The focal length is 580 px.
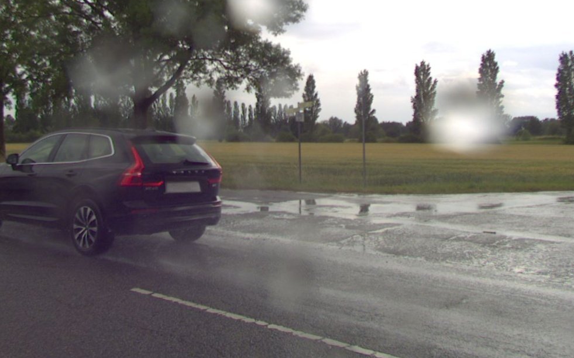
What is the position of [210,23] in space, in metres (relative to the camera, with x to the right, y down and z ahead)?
(-2.59, -5.14, 19.38)

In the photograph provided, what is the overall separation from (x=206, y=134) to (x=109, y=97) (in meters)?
20.0

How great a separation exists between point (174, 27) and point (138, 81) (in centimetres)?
526

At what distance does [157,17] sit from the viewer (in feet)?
72.1

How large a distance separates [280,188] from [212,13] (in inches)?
570

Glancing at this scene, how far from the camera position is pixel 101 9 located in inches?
955

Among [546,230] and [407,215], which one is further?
[407,215]

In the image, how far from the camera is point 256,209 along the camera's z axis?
255 inches

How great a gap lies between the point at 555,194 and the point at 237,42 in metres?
12.5

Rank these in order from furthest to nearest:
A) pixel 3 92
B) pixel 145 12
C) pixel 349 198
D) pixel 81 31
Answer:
1. pixel 3 92
2. pixel 81 31
3. pixel 145 12
4. pixel 349 198

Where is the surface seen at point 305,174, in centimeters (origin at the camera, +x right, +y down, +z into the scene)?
(60, -15, 1936)

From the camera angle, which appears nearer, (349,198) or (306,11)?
(349,198)

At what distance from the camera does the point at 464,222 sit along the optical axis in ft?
38.9

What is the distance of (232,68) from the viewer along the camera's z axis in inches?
1077

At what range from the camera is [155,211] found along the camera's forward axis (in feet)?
21.6

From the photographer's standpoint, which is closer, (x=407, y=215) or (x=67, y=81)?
(x=407, y=215)

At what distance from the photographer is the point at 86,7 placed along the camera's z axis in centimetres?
2412

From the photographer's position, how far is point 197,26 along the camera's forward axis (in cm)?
1926

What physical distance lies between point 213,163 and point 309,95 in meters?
13.4

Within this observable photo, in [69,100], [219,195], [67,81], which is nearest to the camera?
[219,195]

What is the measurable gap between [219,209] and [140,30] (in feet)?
61.5

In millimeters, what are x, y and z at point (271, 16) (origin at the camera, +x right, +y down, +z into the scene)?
(-556, -5651, 20444)

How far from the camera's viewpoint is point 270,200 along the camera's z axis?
21.9ft
